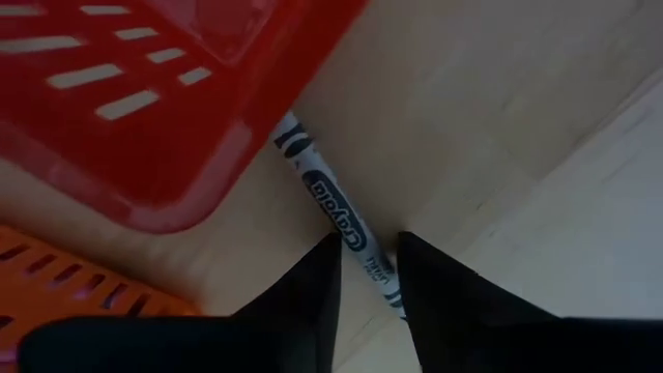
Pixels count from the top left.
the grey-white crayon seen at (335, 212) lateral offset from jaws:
left: 1 cm
